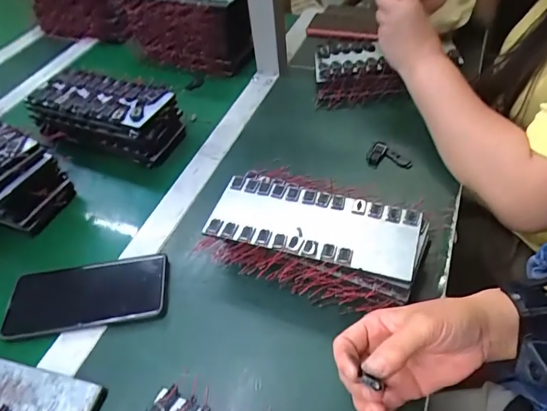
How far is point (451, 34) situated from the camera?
0.686 m

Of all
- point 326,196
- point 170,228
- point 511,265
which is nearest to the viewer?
point 326,196

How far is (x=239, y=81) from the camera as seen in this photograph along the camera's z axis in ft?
2.812

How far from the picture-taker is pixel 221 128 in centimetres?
62.6

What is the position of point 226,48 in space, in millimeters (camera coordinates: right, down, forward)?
(-82, -274, 748)

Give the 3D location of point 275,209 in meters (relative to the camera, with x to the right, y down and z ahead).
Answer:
(0.002, 0.004, 0.432)

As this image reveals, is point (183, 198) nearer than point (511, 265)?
Yes

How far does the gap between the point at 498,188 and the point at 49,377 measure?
47.0 centimetres

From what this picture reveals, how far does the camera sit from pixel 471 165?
0.442 meters

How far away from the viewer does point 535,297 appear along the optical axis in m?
0.360

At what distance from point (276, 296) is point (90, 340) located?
0.609 feet

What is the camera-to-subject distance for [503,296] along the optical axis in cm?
36.7

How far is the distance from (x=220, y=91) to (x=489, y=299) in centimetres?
64.4

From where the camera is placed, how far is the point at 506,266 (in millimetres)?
652

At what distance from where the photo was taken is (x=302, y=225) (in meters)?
0.410

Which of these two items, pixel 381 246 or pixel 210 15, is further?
pixel 210 15

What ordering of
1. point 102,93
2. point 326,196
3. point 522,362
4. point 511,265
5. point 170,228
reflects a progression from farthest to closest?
point 511,265
point 102,93
point 170,228
point 326,196
point 522,362

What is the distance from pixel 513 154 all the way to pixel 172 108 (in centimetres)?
42.3

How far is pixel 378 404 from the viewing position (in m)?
0.300

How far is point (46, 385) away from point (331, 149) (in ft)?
1.471

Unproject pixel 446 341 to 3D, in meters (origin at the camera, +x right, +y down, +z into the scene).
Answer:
(0.131, 0.103, 0.325)

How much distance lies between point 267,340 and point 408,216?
17.8cm

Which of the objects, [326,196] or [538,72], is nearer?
[326,196]
